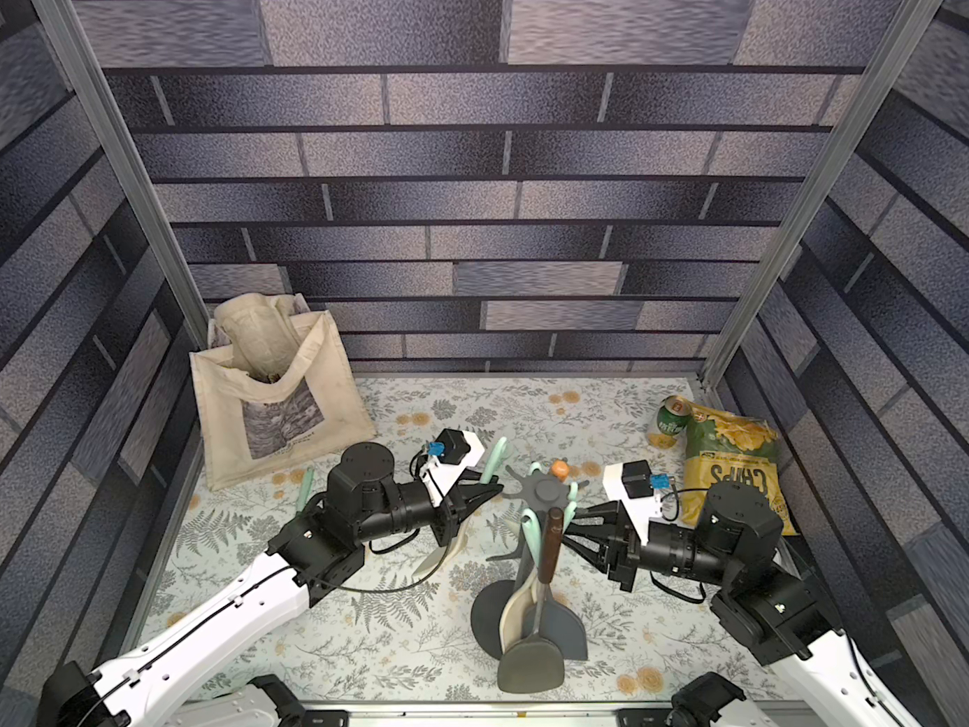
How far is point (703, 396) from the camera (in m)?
1.230
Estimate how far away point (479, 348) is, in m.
1.217
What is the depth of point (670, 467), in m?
1.075
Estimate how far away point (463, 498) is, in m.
0.601
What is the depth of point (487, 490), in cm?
63.6
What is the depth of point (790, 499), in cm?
98.6
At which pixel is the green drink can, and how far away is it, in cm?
(675, 411), 102.2 cm
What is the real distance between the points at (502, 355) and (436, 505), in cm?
70.2
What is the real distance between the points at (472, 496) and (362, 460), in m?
0.150
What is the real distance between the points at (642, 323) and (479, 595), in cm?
71.6
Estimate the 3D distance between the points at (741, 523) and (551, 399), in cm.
71.9
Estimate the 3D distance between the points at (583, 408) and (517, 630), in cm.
59.7
